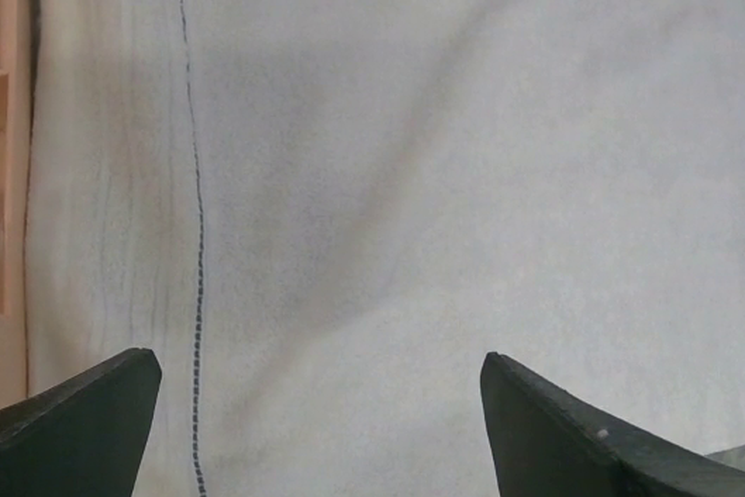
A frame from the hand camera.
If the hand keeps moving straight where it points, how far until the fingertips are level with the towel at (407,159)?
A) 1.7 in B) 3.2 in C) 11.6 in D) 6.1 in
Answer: D
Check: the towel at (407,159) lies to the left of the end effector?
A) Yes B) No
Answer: B
